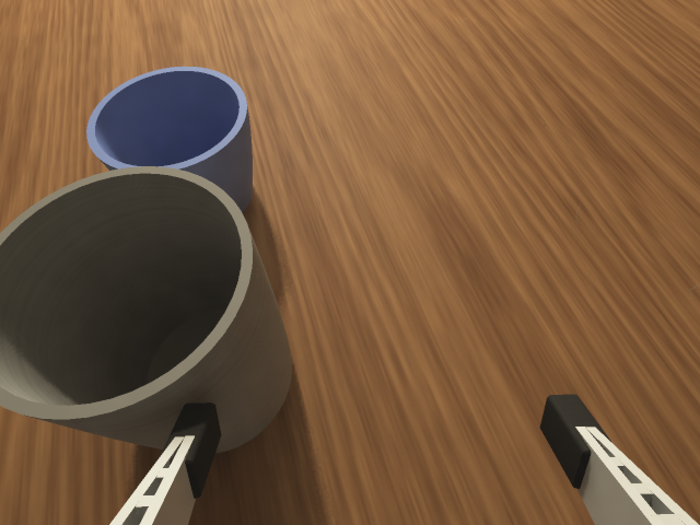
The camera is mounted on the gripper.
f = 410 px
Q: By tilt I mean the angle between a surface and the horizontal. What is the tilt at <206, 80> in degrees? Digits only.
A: 85
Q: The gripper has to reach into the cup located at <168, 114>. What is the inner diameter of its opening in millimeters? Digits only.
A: 81
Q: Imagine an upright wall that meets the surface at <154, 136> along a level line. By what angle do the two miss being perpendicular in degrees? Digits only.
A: 80
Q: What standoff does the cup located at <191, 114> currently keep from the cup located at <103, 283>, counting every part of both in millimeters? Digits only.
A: 43
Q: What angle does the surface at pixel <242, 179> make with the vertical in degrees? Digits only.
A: 11
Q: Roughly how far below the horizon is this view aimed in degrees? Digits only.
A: 59
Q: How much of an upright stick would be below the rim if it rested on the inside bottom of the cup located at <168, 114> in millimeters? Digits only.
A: 66
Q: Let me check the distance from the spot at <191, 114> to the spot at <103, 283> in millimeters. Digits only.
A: 146
